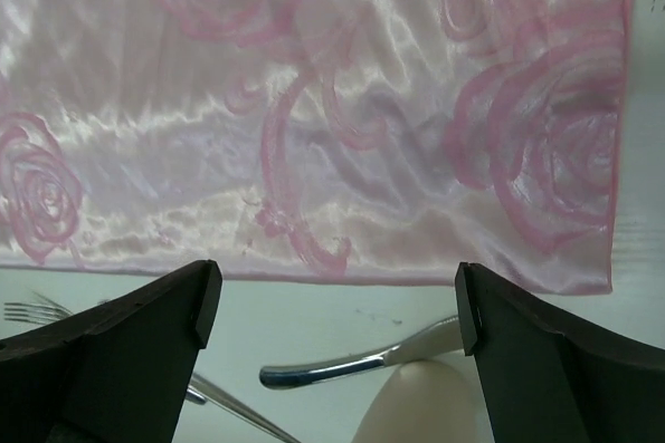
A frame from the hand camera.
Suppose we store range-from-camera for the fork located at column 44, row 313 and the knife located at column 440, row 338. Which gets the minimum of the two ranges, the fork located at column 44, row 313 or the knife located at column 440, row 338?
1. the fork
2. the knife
2
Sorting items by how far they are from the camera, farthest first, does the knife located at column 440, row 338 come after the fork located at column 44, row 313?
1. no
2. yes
2
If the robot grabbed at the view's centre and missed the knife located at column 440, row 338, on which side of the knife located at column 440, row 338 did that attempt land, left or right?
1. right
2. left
2
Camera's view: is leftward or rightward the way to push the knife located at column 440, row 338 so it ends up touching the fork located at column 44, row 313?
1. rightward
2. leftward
2
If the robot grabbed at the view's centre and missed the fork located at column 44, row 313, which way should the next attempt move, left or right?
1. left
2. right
1
